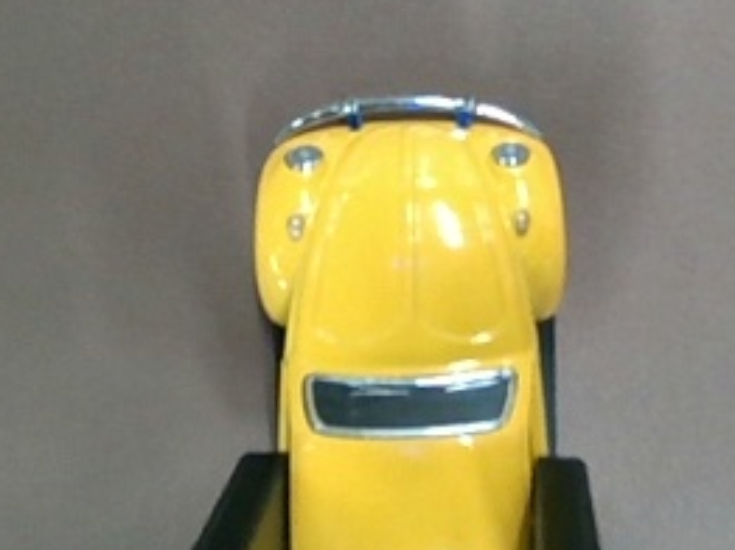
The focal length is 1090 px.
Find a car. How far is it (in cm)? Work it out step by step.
Position in the image: (408, 416)
Edges: (279, 441), (551, 441)
Size in the image = 551 - 279 = 272 px
Actual size ≈ 3.9 cm
Distance from the camera = focal length × actual size / size in the image = 1090 × 3.9 / 272 = 15.6 cm
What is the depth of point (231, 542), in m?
0.133
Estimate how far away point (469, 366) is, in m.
0.151
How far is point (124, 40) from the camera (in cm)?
17.6
